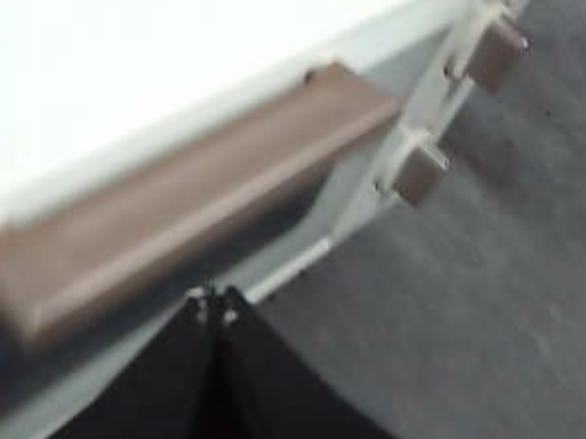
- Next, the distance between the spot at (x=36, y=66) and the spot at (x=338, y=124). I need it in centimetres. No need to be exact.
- 9 centimetres
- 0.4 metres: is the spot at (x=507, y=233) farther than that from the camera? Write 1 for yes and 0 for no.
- 1
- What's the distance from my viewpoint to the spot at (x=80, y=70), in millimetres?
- 223 millimetres
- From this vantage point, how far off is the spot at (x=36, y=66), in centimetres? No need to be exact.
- 22 centimetres
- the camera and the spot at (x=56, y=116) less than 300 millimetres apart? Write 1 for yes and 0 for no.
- 1
